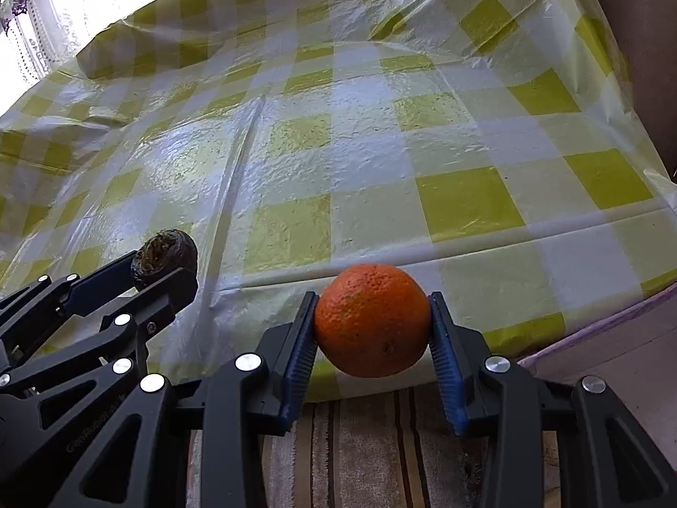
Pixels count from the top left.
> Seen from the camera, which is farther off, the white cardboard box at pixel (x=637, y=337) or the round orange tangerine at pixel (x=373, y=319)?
white cardboard box
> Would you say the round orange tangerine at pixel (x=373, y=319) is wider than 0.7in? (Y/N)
Y
